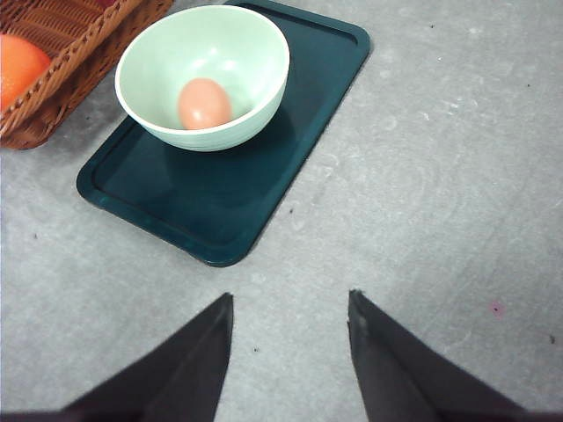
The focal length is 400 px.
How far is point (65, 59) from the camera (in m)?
0.32
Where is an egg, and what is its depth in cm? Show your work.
Location: (204, 103)
Opposite edges: (178, 107), (228, 99)
Size in the image = √((228 - 178)² + (107 - 99)²) = 51 px
True size ≈ 4.0 cm
Distance = focal length · true size / size in the image = 400 · 4.0 / 51 = 31.4 cm
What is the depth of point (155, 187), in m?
0.33
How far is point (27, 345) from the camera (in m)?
0.28
